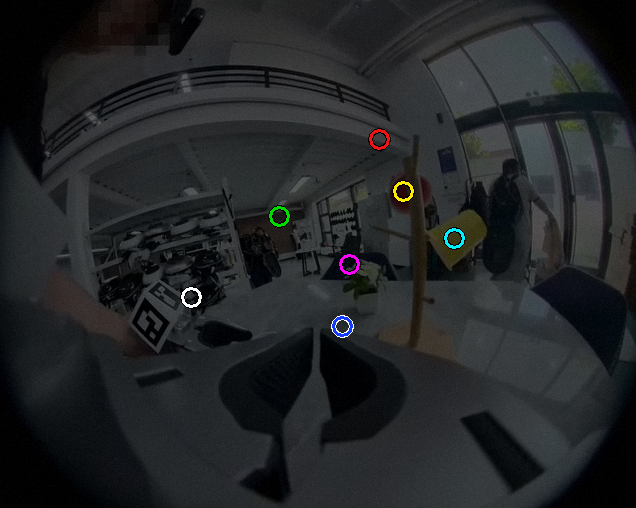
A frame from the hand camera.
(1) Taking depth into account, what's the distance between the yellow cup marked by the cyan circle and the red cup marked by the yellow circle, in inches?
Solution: 4.1
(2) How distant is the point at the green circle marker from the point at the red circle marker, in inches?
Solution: 183.9
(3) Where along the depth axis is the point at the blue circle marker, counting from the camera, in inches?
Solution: 14.4
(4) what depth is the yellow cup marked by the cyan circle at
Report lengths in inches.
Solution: 6.4
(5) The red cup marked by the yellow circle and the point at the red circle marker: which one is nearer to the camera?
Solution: red cup marked by the yellow circle
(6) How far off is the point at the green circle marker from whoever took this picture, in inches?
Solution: 232.4
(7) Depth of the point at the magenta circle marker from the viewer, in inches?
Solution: 30.5
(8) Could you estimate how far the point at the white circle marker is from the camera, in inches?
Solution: 47.1
